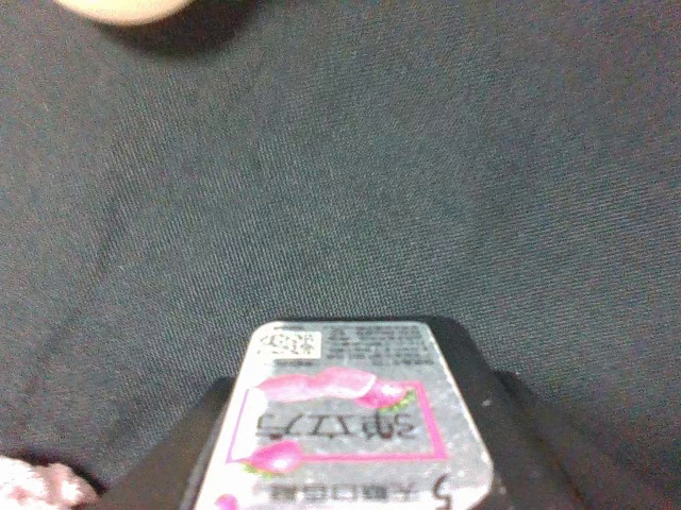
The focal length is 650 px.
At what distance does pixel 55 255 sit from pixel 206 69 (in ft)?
0.37

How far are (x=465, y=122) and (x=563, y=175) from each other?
0.174ft

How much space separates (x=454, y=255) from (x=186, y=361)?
0.14 meters

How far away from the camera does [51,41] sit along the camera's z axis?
29.9cm

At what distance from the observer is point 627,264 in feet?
1.03

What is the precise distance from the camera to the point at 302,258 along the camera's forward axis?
0.31 metres

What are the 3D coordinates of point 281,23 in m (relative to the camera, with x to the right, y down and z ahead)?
(-0.028, -0.107, 0.299)

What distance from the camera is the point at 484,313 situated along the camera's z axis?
317mm

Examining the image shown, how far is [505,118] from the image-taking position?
0.30 meters

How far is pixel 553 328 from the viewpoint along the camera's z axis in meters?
0.32

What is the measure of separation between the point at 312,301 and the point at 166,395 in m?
0.09

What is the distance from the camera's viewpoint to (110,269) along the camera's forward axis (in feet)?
1.03

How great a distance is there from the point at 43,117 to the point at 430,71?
0.18 m

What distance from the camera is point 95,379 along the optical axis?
31.9cm

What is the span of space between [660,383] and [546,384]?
0.06 m

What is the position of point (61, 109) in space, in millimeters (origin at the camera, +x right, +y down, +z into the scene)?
(-130, -68, 303)

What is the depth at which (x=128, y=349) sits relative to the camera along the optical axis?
1.041 ft

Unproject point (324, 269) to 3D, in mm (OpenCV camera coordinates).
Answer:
(-9, 6, 314)
